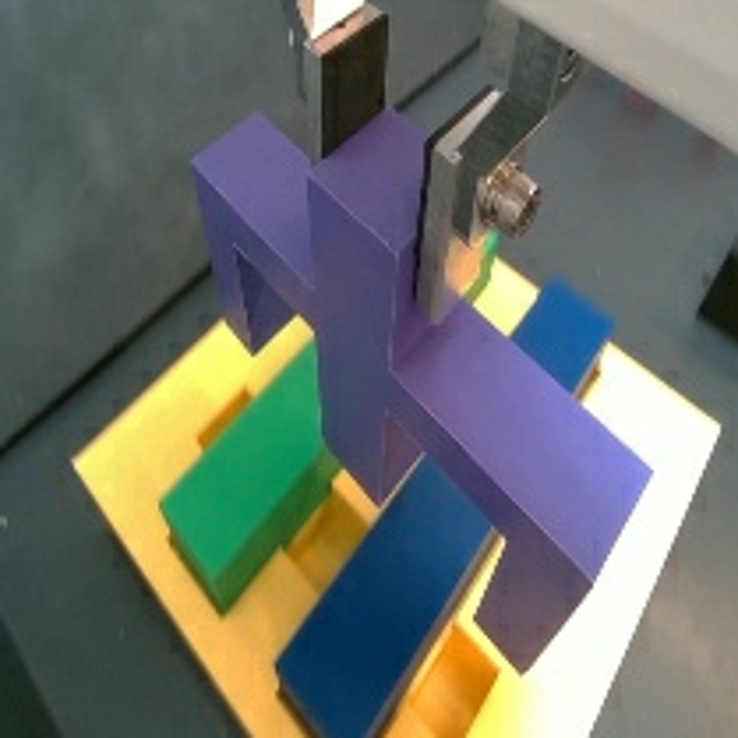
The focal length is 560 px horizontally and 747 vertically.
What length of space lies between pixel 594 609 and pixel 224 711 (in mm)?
173

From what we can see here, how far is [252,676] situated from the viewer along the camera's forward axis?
0.222 metres

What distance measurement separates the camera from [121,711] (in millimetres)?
262

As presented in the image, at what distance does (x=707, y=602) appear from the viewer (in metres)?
0.297

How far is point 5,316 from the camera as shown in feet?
1.047

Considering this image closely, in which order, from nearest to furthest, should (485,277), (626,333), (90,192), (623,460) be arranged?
(623,460)
(485,277)
(90,192)
(626,333)

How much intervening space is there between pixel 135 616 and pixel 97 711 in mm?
36

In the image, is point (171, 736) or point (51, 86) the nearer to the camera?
point (171, 736)

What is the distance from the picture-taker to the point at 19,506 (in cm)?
31.0

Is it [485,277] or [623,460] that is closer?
[623,460]

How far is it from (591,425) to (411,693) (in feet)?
0.399

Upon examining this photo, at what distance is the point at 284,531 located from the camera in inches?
9.64

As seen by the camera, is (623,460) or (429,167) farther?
(623,460)

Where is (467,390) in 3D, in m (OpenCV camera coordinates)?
(0.027, 0.004, 0.152)

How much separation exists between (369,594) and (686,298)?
1.032 feet

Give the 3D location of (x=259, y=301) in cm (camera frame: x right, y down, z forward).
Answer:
(-4.5, -2.1, 22.4)

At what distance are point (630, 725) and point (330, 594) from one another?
16.4 cm

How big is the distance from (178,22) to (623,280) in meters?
0.348

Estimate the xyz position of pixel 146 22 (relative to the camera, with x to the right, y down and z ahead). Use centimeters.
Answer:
(-15.1, -17.6, 36.4)

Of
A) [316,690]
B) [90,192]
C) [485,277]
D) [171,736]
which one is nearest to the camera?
[316,690]

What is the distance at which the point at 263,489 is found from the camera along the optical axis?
23.1cm

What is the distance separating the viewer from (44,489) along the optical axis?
1.037 feet

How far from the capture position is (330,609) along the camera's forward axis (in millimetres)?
207
